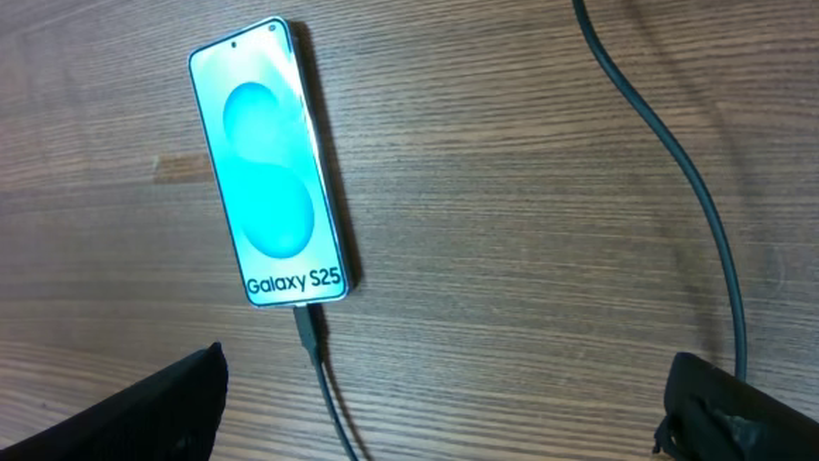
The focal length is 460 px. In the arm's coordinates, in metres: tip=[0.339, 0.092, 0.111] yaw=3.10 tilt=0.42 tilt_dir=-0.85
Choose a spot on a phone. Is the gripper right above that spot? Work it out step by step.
Phone: pixel (251, 93)
Where the gripper would land: (525, 248)
Error right in the image ≈ -0.143 m
Error up in the image ≈ 0.074 m
Image right, in the arm's axes = (cos(yaw), sin(yaw)) = (cos(3.10), sin(3.10)) = (-0.999, 0.042)
Image up, in the arm's axes = (-sin(yaw), cos(yaw)) = (-0.042, -0.999)
Move = error right · image right + error up · image up = -0.143 · (-0.999, 0.042) + 0.074 · (-0.042, -0.999) = (0.140, -0.080) m
Target = tip + move = (0.339, 0.092) + (0.140, -0.080) = (0.479, 0.012) m
Distance to move = √(0.140² + (-0.080)²) = 0.161 m
Lined up (within 0.02 m)? 0.161 ≥ 0.02, so no
